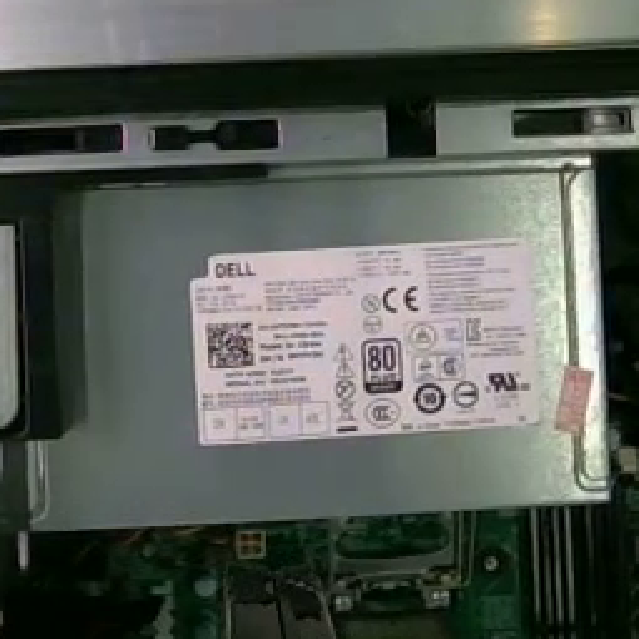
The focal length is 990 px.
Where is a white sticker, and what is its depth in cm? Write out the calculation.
Location: (392, 337)
Edge pixels: (194, 351), (534, 332)
Size in the image = √((534 - 194)² + (351 - 332)²) = 341 px
True size ≈ 7.7 cm
Distance = focal length × true size / size in the image = 990 × 7.7 / 341 = 22.4 cm
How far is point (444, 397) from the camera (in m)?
0.22
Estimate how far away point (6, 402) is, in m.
0.21
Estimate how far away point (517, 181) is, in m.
0.23
